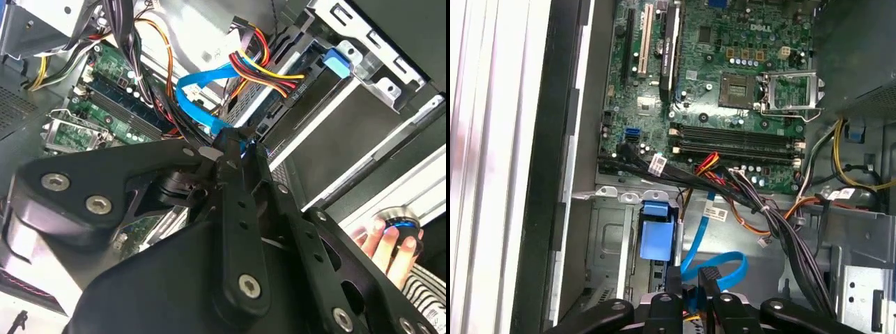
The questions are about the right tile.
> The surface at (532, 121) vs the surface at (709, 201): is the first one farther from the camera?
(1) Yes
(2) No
(1) Yes
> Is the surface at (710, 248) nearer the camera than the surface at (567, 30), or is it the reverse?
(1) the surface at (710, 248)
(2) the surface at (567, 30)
(2) the surface at (567, 30)
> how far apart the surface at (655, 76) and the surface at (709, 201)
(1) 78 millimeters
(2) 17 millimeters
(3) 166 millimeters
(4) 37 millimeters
(3) 166 millimeters
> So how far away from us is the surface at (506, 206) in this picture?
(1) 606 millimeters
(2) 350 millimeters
(2) 350 millimeters
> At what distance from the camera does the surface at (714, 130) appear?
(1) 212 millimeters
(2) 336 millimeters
(2) 336 millimeters
